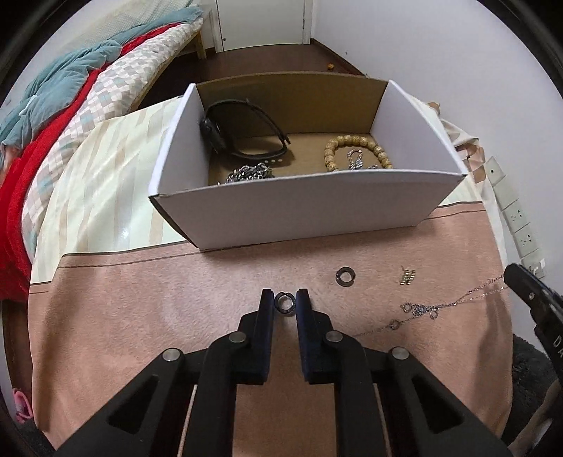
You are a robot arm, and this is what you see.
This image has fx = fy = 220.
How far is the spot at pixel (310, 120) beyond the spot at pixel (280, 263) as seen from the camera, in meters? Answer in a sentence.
Along the optical axis, the spot at pixel (310, 120) is offset behind the spot at pixel (280, 263) by 0.038 m.
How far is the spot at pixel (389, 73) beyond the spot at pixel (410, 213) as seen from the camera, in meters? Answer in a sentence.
Along the optical axis, the spot at pixel (389, 73) is offset behind the spot at pixel (410, 213) by 0.674 m.
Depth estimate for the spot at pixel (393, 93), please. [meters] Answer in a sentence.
The spot at pixel (393, 93) appears at a camera distance of 0.143 m.
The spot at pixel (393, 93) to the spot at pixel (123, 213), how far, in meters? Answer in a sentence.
The 3D distance between the spot at pixel (393, 93) and the spot at pixel (123, 213) comes to 0.267 m.
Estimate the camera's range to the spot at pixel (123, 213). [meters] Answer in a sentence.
The spot at pixel (123, 213) sits 0.156 m from the camera.
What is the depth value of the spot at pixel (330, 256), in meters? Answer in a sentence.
From the viewpoint of this photo, the spot at pixel (330, 256) is 0.150 m away.
